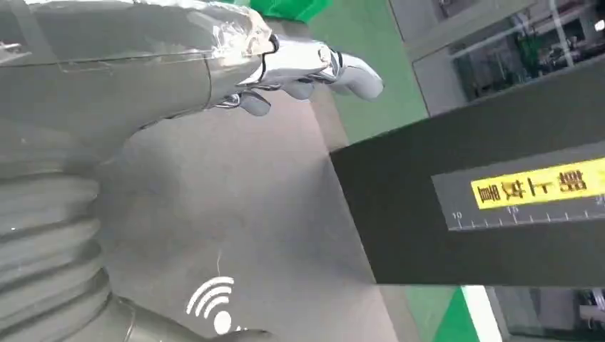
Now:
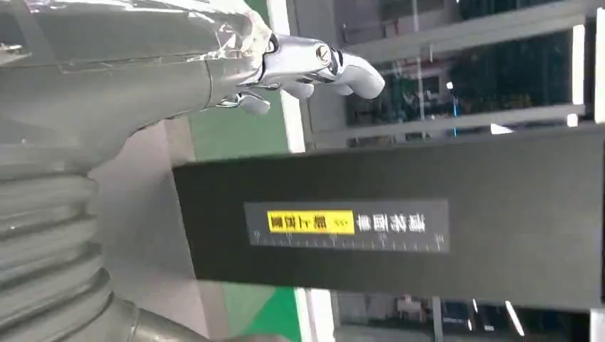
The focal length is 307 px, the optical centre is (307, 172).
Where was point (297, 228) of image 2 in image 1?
[526, 197]
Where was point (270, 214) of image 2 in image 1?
[475, 184]
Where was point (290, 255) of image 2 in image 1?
[519, 239]
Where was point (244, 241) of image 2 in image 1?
[440, 228]
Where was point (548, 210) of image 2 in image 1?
out of view
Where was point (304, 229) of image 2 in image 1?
[540, 196]
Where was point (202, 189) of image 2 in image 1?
[370, 170]
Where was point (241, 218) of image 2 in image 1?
[430, 198]
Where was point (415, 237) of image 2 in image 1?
out of view
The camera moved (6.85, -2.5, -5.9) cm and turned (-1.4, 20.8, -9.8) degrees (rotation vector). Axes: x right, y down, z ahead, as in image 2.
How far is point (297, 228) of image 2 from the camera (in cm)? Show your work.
Match in image 1: (526, 197)
Lens distortion: small
Without the rotation = (526, 197) rotated by (1.4, -20.8, 9.8) degrees = (382, 209)
Disparity in x = 382 - 297 = 85 px
Pixels from centre = 382 - 307 = 75 px
Depth = (focal length * move right - pixels from centre * move ahead) / disparity = (307 * 6.85 - 75 * (-5.9)) / 85 = (2102.95 - (-442.5)) / 85 = 2545.45 / 85 = 29.9 cm
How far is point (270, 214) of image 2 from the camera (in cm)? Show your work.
Match in image 1: (475, 184)
Lens distortion: small
Without the rotation = (475, 184) rotated by (1.4, -20.8, 9.8) degrees = (347, 192)
Disparity in x = 347 - 270 = 77 px
Pixels from centre = 347 - 307 = 40 px
Depth = (focal length * move right - pixels from centre * move ahead) / disparity = (307 * 6.85 - 40 * (-5.9)) / 77 = (2102.95 - (-236)) / 77 = 2338.95 / 77 = 30.4 cm
